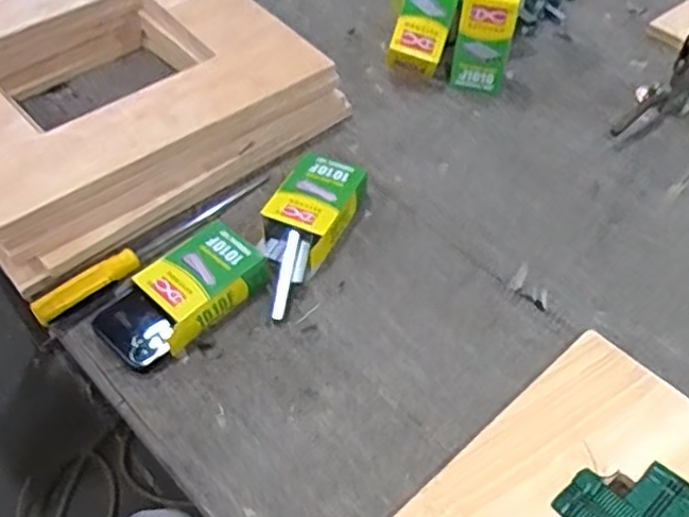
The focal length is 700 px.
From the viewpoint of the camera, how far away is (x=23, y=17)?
2.887 ft

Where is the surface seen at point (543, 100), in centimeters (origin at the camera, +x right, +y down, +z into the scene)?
(24.4, -19.2, 90.6)

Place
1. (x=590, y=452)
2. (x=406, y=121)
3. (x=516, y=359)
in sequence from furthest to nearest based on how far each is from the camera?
(x=406, y=121)
(x=516, y=359)
(x=590, y=452)

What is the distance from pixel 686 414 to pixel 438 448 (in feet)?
0.690

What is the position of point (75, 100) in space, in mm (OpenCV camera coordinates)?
(-341, -198, 898)

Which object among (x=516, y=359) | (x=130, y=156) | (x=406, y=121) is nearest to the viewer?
(x=516, y=359)

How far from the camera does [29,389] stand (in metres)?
1.281

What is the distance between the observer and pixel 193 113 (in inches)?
29.93

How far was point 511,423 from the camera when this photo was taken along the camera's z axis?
0.580m

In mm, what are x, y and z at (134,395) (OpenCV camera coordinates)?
(-193, 126, 621)

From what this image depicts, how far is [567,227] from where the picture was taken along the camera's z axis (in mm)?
765

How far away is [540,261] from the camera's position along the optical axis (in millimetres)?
723

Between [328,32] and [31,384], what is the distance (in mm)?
840

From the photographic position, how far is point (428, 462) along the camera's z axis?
565 mm

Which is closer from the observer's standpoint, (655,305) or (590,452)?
(590,452)

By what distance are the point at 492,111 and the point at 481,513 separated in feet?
1.723

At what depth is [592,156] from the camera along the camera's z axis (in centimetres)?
84.0

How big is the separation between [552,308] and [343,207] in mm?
232

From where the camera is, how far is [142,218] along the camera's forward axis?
732mm

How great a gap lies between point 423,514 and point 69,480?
763 mm

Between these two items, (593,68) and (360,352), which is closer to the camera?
(360,352)

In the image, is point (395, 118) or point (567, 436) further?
point (395, 118)

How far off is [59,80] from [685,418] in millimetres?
842
